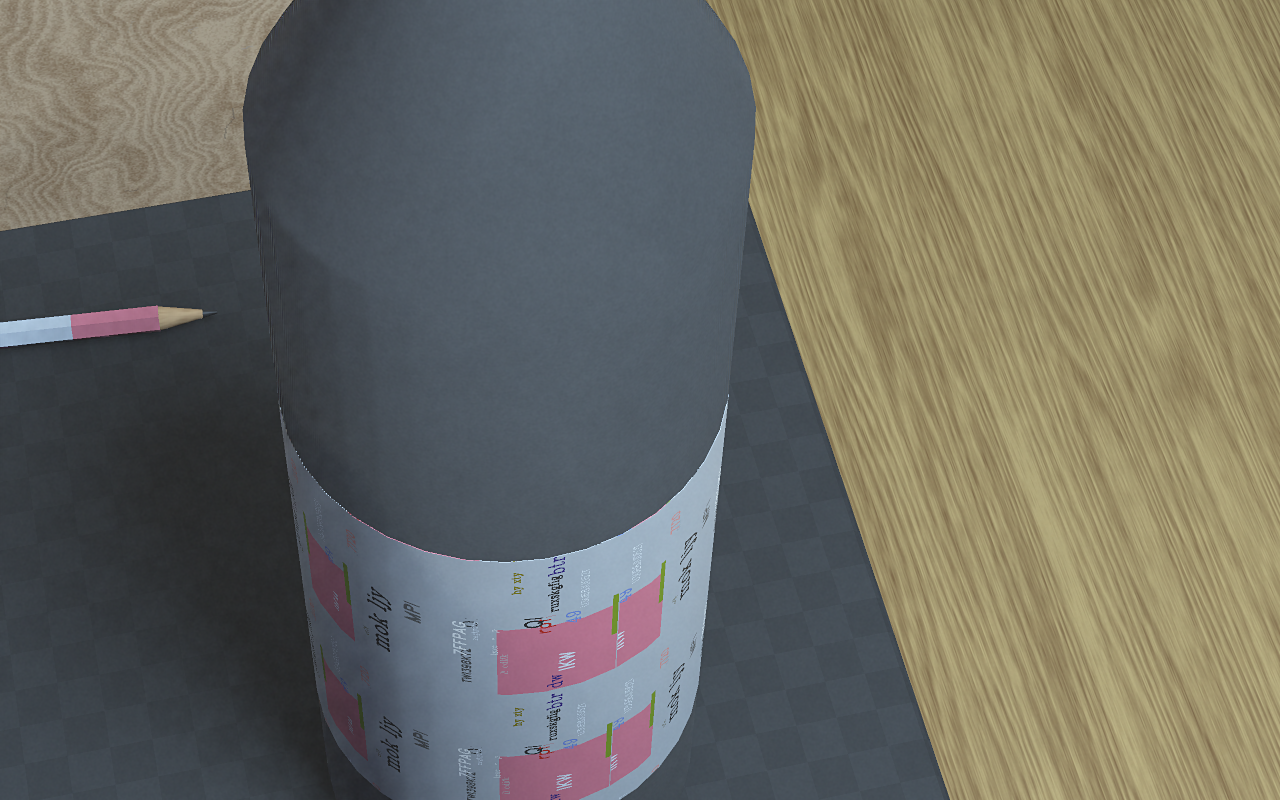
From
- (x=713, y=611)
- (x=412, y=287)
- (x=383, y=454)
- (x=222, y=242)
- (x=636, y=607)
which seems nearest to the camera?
(x=412, y=287)

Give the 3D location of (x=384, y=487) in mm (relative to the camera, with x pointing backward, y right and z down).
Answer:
(-496, -46, 16)

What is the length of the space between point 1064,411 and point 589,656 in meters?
1.06

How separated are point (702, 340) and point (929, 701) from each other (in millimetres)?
1002

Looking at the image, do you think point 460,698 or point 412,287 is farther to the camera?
point 460,698

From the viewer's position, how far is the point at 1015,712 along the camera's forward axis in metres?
1.46

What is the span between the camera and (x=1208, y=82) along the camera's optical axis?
1716 millimetres

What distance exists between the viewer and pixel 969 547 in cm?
151.5

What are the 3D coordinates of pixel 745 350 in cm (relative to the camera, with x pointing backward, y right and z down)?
(-72.9, 2.8, -1.3)

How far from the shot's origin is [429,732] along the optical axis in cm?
57.0

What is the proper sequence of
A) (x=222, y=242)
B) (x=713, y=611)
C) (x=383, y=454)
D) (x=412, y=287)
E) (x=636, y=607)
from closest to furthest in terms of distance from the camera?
(x=412, y=287), (x=383, y=454), (x=636, y=607), (x=713, y=611), (x=222, y=242)

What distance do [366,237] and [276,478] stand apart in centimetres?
26.6

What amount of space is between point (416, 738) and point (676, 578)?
71 mm

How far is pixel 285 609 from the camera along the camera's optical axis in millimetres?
679

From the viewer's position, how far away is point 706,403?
19.86 inches

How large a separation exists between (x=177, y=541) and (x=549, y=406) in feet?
0.81

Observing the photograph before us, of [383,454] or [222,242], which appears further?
[222,242]

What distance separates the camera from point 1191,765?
1443 millimetres

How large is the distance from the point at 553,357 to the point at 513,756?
143 mm

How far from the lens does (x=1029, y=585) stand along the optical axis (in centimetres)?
150.3

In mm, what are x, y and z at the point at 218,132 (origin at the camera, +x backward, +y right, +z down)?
(-1205, -186, -118)

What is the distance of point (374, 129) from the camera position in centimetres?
43.5

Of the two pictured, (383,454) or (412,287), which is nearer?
(412,287)
